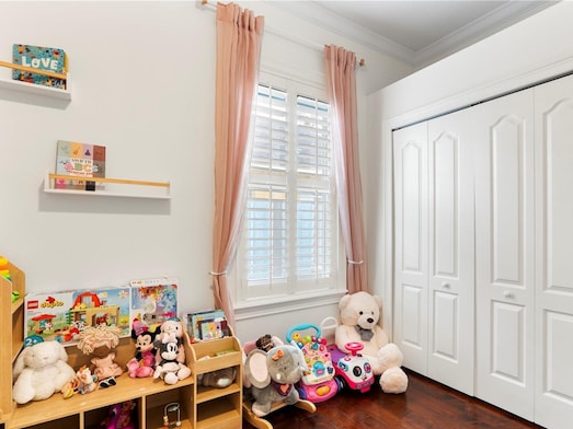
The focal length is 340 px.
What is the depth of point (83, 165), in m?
1.900
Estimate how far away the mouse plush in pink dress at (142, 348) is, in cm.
195.1
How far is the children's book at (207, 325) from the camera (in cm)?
216.6
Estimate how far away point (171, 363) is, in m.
1.892
